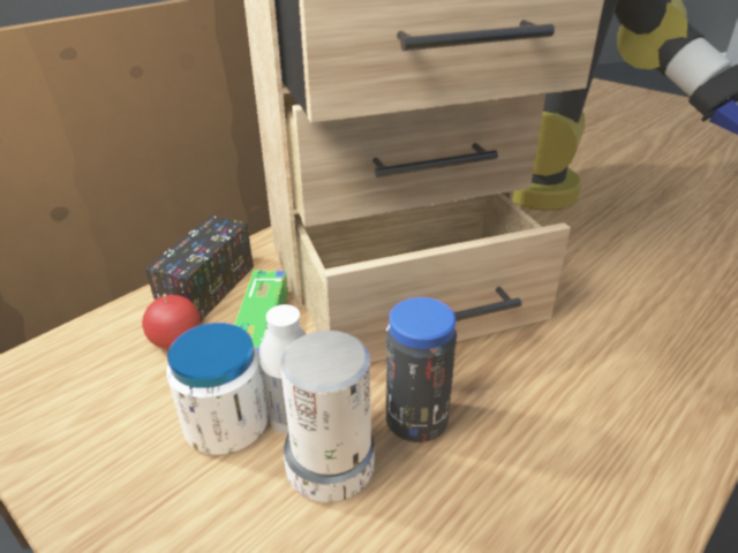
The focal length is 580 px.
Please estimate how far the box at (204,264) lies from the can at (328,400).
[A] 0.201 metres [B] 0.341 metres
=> [B] 0.341 metres
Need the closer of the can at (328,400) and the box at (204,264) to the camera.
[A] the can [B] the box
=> [A] the can
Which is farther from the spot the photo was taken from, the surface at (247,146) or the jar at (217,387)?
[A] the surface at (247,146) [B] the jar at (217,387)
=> [A] the surface at (247,146)
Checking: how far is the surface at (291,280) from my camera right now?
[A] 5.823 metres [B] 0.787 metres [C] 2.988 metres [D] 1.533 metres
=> [B] 0.787 metres
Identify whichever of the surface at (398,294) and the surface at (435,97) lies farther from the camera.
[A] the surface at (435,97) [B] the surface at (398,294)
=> [B] the surface at (398,294)
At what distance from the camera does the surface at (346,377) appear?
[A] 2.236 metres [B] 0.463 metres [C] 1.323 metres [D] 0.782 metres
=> [B] 0.463 metres
